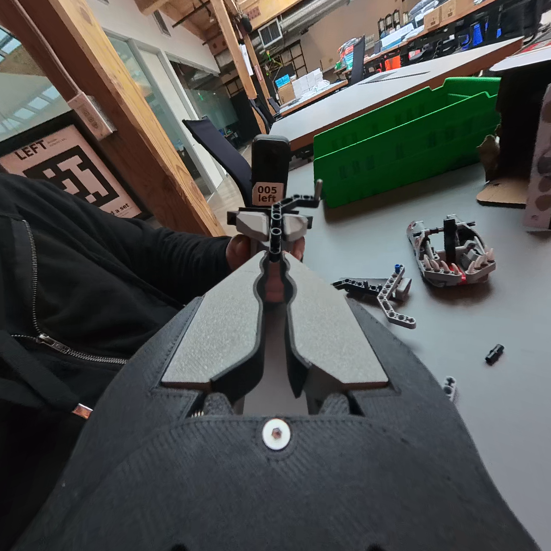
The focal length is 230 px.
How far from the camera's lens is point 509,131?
297 mm

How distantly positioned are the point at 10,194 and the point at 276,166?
1.125 feet

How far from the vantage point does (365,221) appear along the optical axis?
387 mm

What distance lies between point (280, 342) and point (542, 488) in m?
0.201

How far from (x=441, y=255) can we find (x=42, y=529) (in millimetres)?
301

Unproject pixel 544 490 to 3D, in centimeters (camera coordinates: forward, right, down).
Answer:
(12.3, 14.3, 11.4)

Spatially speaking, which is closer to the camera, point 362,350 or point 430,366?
point 362,350

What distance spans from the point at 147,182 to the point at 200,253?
2.355 feet

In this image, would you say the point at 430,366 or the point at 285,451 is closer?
the point at 285,451

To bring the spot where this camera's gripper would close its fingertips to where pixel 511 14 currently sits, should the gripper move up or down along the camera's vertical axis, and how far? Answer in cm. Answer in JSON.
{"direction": "up", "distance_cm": 247.4}

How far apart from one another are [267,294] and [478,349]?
19.5 centimetres

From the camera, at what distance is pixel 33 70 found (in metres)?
2.435

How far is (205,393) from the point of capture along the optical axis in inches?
2.46

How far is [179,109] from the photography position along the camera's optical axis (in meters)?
4.207

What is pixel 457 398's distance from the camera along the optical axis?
0.545ft

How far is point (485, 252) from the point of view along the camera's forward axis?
8.20 inches

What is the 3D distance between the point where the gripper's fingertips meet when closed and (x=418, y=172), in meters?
0.388

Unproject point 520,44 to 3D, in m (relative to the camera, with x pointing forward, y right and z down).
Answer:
(0.612, 0.649, -0.612)

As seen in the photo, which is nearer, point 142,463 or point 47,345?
point 142,463

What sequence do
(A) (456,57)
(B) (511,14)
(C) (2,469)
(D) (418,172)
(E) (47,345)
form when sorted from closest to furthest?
(C) (2,469)
(E) (47,345)
(D) (418,172)
(A) (456,57)
(B) (511,14)

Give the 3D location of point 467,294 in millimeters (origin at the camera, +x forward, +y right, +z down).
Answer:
(221, 184, 19)

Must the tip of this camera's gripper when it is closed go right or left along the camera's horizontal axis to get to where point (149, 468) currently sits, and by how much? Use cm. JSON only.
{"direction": "left", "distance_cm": 2.4}

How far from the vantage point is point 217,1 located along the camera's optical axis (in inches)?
144.13

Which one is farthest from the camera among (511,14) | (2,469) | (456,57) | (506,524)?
(511,14)

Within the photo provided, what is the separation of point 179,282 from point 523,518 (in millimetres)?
423

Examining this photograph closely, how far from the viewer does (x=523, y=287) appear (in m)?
0.206

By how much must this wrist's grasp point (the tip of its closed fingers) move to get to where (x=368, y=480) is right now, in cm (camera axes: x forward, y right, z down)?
(-10.9, 1.8, 5.2)
